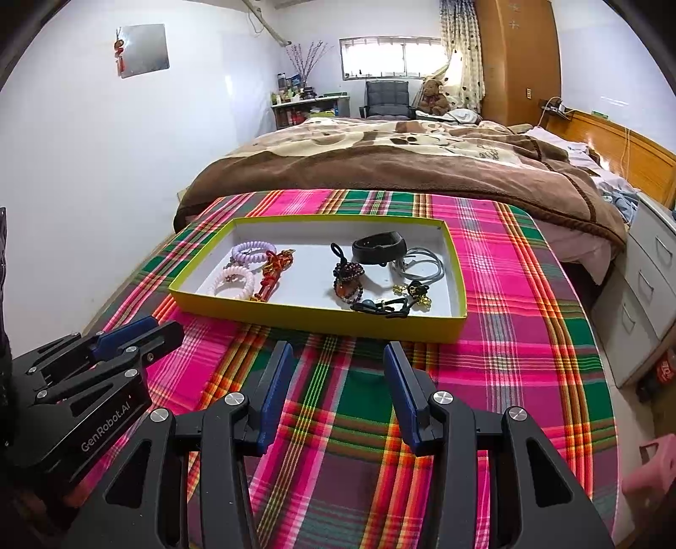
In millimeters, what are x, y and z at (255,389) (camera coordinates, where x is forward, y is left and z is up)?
(84, 29, -37)

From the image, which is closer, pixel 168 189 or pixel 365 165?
pixel 365 165

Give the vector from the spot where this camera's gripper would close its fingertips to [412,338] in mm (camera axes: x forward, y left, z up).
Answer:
(66, -59, -7)

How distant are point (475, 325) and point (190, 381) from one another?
251 millimetres

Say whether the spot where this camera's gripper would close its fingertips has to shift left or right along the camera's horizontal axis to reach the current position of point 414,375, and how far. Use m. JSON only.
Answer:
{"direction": "right", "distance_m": 0.028}

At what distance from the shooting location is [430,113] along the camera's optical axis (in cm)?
205.8

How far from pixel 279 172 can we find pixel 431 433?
32.47 inches

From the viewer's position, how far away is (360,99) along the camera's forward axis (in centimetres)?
234.7

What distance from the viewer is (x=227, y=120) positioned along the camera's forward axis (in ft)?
5.55

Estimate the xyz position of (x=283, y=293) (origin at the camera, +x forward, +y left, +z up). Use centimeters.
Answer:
(25.5, 5.3, -1.0)

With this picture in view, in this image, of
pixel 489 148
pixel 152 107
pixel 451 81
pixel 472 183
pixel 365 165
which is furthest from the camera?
pixel 451 81

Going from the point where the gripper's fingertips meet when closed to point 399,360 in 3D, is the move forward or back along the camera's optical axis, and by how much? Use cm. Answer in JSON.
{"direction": "back", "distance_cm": 2.9}

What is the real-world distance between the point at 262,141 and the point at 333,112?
1.62 metres

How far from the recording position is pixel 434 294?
23.4 cm

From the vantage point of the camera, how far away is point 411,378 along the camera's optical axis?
0.290 feet

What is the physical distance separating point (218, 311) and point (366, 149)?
0.80 meters

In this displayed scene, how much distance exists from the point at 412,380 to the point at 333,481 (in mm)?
98

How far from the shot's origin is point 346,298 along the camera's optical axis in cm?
23.4

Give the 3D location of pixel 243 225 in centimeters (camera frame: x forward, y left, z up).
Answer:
(33.8, 12.8, 8.0)

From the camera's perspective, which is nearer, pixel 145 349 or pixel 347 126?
pixel 145 349

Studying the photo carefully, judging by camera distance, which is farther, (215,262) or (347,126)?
(347,126)

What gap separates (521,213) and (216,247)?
18.52 inches

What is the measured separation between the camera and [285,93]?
2229 mm

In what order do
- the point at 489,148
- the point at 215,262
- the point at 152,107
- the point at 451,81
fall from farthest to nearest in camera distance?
1. the point at 451,81
2. the point at 152,107
3. the point at 489,148
4. the point at 215,262

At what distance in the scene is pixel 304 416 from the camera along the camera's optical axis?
0.16 meters

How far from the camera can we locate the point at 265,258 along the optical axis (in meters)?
0.29

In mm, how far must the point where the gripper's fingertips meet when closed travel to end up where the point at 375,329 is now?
71
